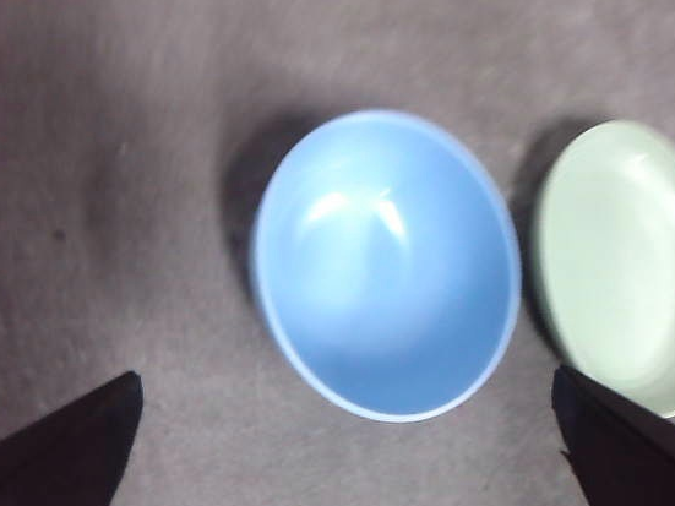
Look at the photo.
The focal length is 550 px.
Between point (15, 114) and point (444, 358), the one closer to the camera is point (15, 114).
The scene depth at point (47, 418) is 10.1 cm.
The segment joining point (409, 483) and point (47, 418) has a length of 23.0 cm.
Point (259, 52) has a depth from the camera of 28.7 cm.
